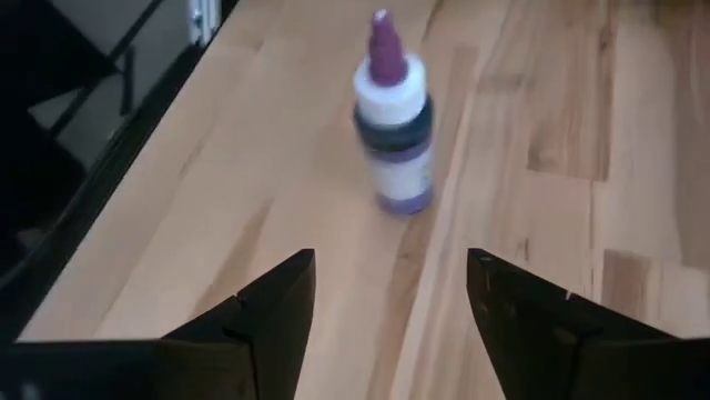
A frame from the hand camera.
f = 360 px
the bottle at [393, 116] z distance from camera: 5.5 inches
the bottle at [393, 116] vertical misalignment, end effector frame: 1.5 inches up
